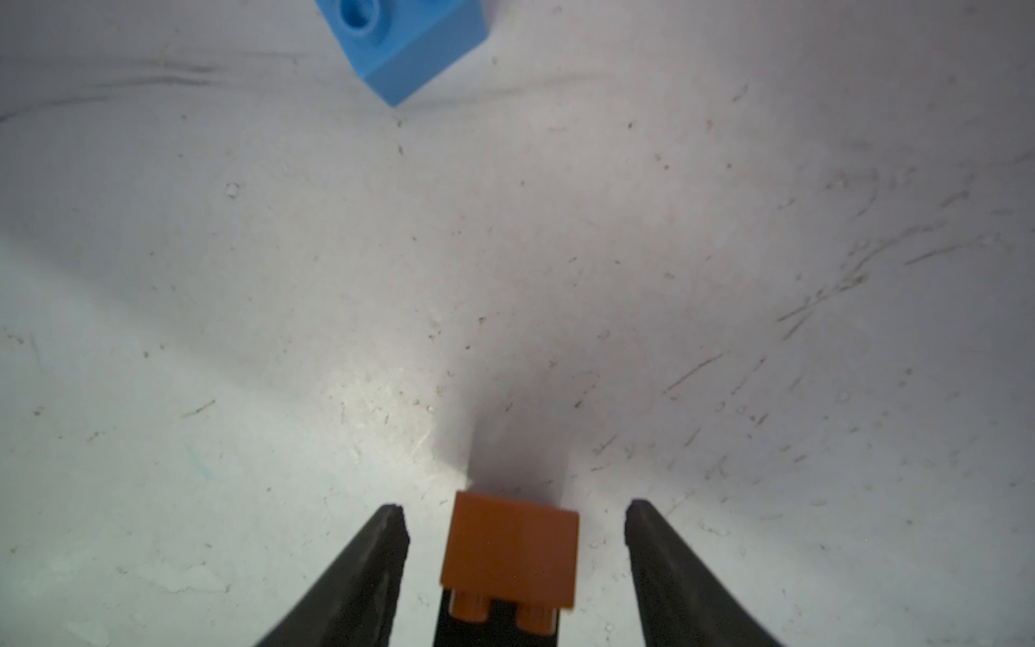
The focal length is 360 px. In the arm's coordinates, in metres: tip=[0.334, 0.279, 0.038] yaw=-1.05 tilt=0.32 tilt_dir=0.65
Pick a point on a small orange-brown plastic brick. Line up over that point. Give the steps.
Small orange-brown plastic brick: at (510, 549)
Where the gripper would land: (513, 523)
Gap right in the image ~ -0.001 m
Gap up in the image ~ -0.002 m
Image right, in the arm's axes = (cos(yaw), sin(yaw)) = (cos(-1.05), sin(-1.05)) = (0.498, -0.867)
Image up, in the arm's axes = (-sin(yaw), cos(yaw)) = (0.867, 0.498)
Move = gap right * image right + gap up * image up = -0.001 * (0.498, -0.867) + (-0.002) * (0.867, 0.498) = (-0.002, 0.000) m
Goal = tip + move = (0.334, 0.279) + (-0.002, 0.000) = (0.332, 0.279) m
Distance to move = sqrt((-0.002)**2 + 0.000**2) = 0.002 m
Lined up to begin with (within 0.02 m)? 0.002 < 0.02, so yes
